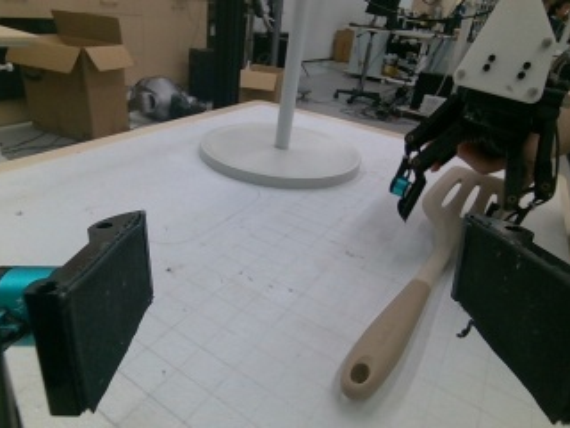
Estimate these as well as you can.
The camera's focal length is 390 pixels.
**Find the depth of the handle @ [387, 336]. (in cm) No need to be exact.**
That's 23 centimetres.

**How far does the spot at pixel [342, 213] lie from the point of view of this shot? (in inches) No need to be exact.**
It's 15 inches away.

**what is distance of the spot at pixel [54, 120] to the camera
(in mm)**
It's 2160 millimetres away.

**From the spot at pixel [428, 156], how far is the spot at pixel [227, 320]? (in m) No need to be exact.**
Looks like 0.20 metres.

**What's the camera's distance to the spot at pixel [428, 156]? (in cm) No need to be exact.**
Approximately 32 centimetres.

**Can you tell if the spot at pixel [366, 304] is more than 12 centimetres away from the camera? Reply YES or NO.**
YES.

